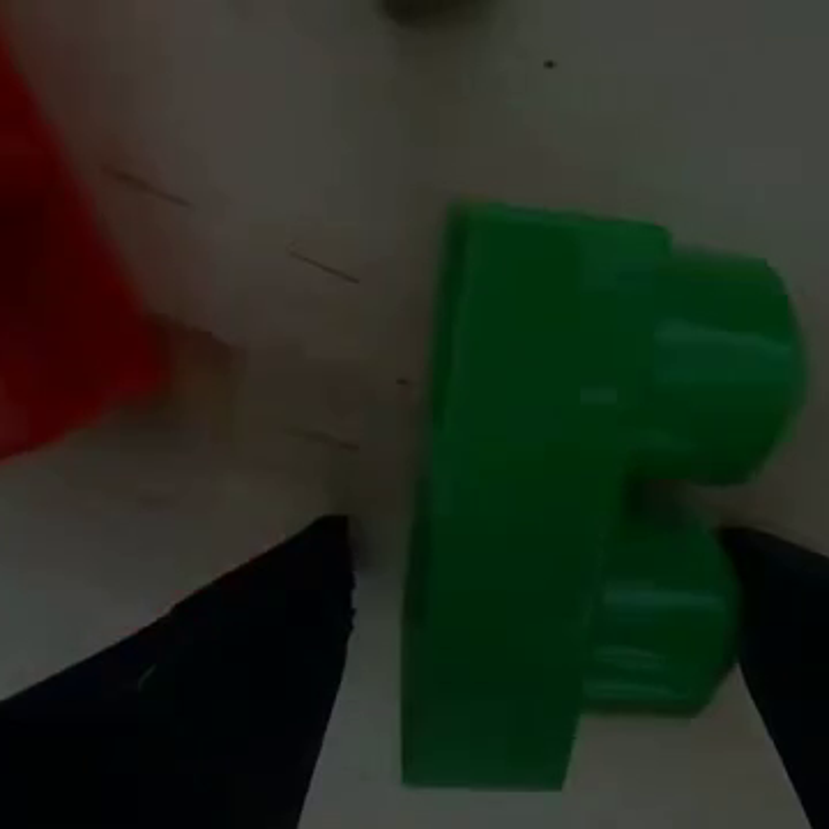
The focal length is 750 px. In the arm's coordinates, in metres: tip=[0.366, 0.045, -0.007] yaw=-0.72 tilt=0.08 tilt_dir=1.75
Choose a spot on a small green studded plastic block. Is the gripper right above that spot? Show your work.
Small green studded plastic block: at (586, 482)
Going straight down, the gripper lands at: (548, 547)
Offset right in the image ≈ 0.003 m
Offset up in the image ≈ 0.021 m
Image right, in the arm's axes = (cos(yaw), sin(yaw)) = (cos(-0.72), sin(-0.72)) = (0.752, -0.659)
Image up, in the arm's axes = (-sin(yaw), cos(yaw)) = (0.659, 0.752)
Move = offset right × image right + offset up × image up = 0.003 × (0.752, -0.659) + 0.021 × (0.659, 0.752) = (0.016, 0.014) m
Goal = tip + move = (0.366, 0.045) + (0.016, 0.014) = (0.382, 0.059) m
Distance to move = √(0.016² + 0.014²) = 0.021 m
Lined up (within 0.02 m)? 0.021 ≥ 0.02, so no
